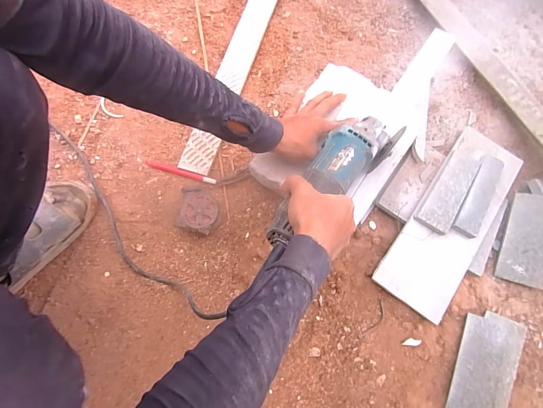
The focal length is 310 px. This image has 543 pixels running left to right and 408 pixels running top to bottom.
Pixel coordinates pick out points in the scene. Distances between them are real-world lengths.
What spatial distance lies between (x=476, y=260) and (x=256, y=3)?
2.260 ft

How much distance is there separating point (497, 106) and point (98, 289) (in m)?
0.792

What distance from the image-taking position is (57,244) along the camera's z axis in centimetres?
52.3

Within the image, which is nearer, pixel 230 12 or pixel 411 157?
pixel 411 157

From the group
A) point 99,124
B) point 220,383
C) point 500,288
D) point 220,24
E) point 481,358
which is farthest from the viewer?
point 220,24

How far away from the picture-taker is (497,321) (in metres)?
0.486

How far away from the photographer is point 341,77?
541 millimetres

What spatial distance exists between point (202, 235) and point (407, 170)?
1.243 feet

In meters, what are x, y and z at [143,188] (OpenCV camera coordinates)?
(-0.231, -0.029, 0.569)

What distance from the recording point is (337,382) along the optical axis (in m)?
0.480

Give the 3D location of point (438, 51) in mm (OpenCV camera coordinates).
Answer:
(284, -260, 536)

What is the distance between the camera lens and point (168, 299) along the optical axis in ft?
1.638

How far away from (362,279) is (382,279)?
0.036 metres

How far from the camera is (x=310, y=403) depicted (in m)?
0.470

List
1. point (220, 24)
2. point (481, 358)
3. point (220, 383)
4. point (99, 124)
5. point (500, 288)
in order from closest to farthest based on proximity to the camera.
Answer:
point (220, 383) < point (481, 358) < point (500, 288) < point (99, 124) < point (220, 24)

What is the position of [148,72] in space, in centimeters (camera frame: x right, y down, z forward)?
(-12.1, -12.9, 30.9)

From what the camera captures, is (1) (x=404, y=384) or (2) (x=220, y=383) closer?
(2) (x=220, y=383)

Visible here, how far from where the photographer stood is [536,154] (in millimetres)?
589

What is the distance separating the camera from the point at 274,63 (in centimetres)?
65.4

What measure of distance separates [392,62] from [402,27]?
0.343 feet

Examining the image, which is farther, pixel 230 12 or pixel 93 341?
pixel 230 12

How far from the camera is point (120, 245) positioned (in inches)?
21.00

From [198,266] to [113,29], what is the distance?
35.5 cm
